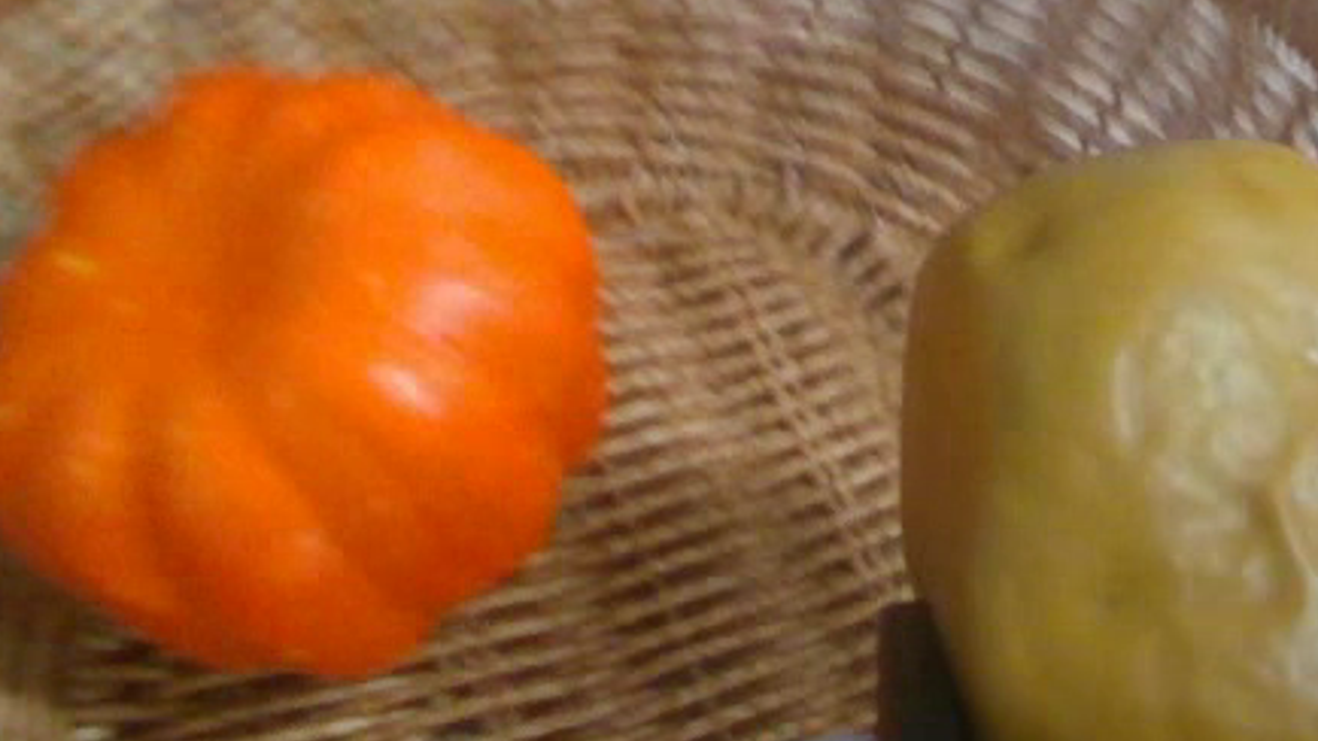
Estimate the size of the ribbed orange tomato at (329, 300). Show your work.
Real size ~ 8.0 cm
Edge pixels: (149, 639), (436, 100)
Apparent size = sqrt((436 - 149)**2 + (639 - 100)**2) = 611 px
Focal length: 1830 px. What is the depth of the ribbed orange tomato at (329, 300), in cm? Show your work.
Distance = focal length * real size / apparent size = 1830 * 8.0 / 611 = 24.0 cm
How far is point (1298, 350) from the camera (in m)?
0.159
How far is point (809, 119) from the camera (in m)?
0.315
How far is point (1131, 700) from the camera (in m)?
0.151
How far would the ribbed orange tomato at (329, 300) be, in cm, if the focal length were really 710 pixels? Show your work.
Distance = focal length * real size / apparent size = 710 * 8.0 / 611 = 9.3 cm
